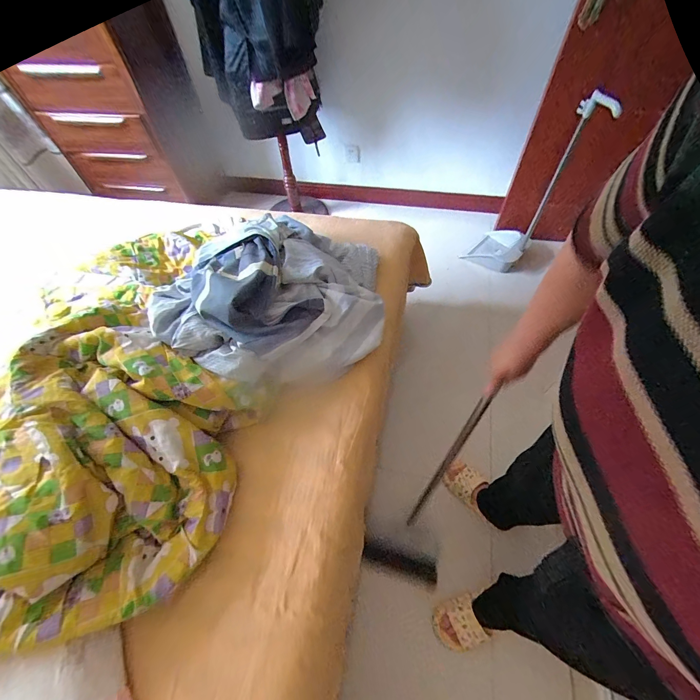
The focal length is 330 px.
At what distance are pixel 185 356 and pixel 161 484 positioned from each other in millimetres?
249

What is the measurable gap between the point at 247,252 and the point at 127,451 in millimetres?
468

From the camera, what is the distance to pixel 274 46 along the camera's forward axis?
133.0 cm

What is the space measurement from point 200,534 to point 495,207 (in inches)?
74.47

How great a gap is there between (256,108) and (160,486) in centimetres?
180.5

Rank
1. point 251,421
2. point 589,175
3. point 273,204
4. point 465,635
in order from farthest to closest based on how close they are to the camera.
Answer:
point 273,204
point 589,175
point 465,635
point 251,421

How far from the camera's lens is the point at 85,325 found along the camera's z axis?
713 mm

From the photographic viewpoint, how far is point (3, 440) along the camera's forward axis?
60.2 cm

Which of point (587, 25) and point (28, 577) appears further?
point (587, 25)

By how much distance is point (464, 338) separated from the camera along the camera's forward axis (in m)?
1.70

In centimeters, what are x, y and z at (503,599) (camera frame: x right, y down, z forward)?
(43.5, 70.6, 92.3)

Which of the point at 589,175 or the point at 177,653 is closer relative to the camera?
the point at 177,653

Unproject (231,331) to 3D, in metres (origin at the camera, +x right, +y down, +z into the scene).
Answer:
(-0.251, -0.039, 0.695)

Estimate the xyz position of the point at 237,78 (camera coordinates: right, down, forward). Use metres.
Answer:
(-0.590, -1.419, 1.705)

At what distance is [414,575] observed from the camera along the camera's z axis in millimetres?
976

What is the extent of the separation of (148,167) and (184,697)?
90.36 inches

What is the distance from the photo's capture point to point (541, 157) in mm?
1404

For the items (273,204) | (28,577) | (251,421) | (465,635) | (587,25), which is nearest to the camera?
(28,577)

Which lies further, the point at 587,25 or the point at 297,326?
the point at 587,25

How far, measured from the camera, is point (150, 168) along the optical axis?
6.270 feet

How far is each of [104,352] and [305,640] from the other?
660 mm

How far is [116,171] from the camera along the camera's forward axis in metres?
1.94

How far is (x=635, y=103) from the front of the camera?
4.109ft
